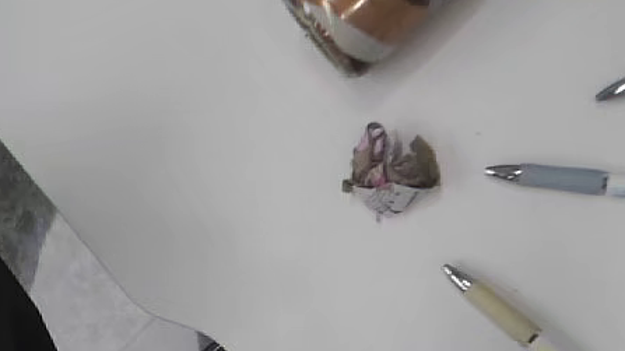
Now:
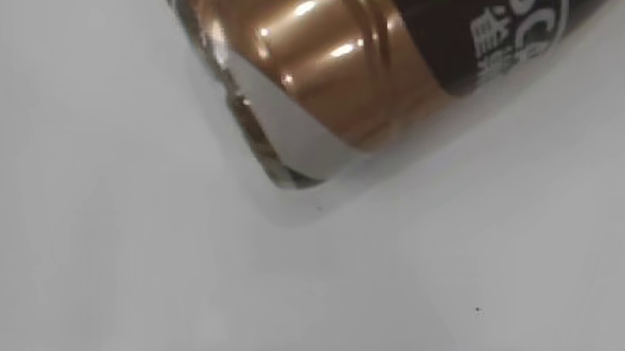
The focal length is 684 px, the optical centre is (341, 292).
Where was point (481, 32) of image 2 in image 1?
out of view
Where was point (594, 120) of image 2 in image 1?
[517, 18]
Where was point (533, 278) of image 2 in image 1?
[505, 110]
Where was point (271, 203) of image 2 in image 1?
[357, 106]
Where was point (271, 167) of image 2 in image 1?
[344, 62]
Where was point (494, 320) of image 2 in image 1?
[488, 139]
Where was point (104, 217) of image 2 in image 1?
[277, 136]
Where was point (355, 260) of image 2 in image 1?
[406, 125]
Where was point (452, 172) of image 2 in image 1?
[447, 65]
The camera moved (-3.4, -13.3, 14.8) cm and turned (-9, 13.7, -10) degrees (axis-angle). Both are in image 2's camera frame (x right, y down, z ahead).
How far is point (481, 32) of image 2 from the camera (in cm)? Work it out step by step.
In image 1: out of view, so can't triangulate
Estimated depth ≈ 13.4 cm
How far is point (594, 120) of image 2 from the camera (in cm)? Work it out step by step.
In image 1: (517, 18)
Lens distortion: small
With the camera's turn undone = (517, 18) rotated by (9, -13.7, 10) degrees = (412, -78)
Parallax in y = -78 - 120 = -198 px
Pixels from centre = -78 - 292 = -370 px
Depth = (focal length · move down - pixels from centre · move ahead) / parallax = (684 · (-13.3) - (-370) · 14.8) / (-198) = (-9097.2 - (-5476)) / (-198) = -3621.2 / (-198) = 18.3 cm
